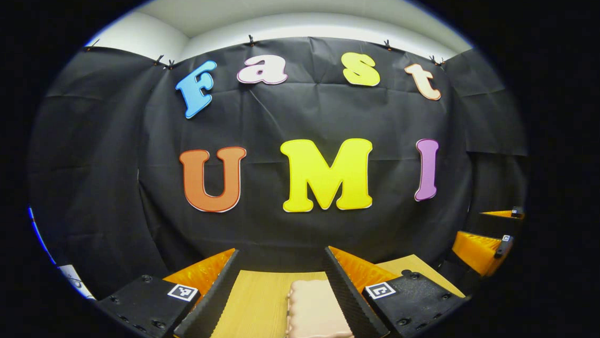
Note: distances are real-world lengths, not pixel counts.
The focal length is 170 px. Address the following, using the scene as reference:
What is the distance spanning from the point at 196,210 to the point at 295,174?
17.11 inches

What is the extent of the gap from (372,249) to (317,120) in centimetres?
62.8

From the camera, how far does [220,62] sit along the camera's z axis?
612 millimetres

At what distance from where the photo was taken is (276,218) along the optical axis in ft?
1.87

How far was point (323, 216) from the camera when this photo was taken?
1.872ft

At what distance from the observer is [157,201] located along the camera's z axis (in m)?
0.52

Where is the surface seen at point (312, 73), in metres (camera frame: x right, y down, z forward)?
(0.062, -0.463, 0.613)

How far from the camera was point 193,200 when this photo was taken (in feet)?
1.87

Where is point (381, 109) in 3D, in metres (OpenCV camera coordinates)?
(0.341, -0.283, 0.604)

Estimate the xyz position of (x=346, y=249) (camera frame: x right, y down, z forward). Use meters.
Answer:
(0.189, 0.355, 0.573)

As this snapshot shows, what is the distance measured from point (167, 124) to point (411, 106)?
1126 mm

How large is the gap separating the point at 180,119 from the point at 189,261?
2.564 ft

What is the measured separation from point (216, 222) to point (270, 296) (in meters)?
0.39

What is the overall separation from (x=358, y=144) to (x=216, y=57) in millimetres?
851

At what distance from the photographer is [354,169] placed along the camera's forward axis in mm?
578

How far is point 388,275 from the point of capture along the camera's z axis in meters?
0.08

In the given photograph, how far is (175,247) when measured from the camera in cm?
54.8

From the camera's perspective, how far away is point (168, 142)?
57.4 centimetres
